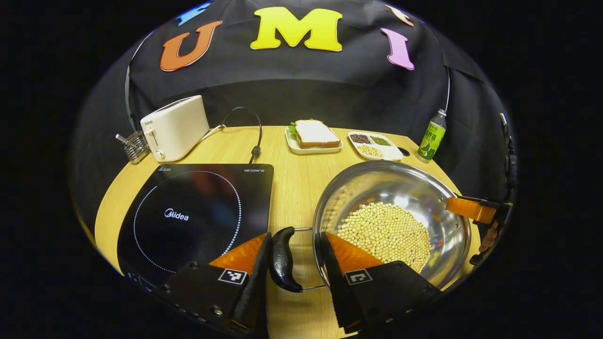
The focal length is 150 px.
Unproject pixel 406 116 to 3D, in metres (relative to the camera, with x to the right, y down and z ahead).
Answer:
(0.456, -0.267, 0.487)

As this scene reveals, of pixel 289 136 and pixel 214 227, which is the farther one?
pixel 289 136

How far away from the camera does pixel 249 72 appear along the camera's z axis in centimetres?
40.4

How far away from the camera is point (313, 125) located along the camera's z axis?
409 millimetres

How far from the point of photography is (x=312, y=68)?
0.422 m

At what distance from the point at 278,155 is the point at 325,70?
41.2 centimetres

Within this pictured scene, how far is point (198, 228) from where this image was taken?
13.5 centimetres

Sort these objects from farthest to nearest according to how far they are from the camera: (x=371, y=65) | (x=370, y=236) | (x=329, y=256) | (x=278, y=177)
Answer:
(x=371, y=65) → (x=278, y=177) → (x=370, y=236) → (x=329, y=256)

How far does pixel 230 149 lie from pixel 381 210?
37.2 cm

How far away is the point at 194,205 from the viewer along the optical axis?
0.525 feet

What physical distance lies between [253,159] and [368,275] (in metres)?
0.310

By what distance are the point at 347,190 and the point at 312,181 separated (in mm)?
79

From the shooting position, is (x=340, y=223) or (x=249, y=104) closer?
(x=340, y=223)

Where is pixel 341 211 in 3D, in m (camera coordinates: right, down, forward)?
(0.060, 0.066, 0.205)

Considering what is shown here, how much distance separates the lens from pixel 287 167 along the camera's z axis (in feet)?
0.988

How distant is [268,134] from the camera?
0.431m

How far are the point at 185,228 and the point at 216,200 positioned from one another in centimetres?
6.2

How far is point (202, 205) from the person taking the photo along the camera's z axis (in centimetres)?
16.4

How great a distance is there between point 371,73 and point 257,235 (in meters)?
0.660

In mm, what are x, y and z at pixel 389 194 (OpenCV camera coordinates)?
(161, 47, 233)

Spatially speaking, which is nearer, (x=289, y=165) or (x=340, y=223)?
(x=340, y=223)

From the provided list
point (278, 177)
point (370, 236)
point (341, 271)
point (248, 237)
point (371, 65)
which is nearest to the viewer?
point (341, 271)

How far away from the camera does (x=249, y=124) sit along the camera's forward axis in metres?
0.527
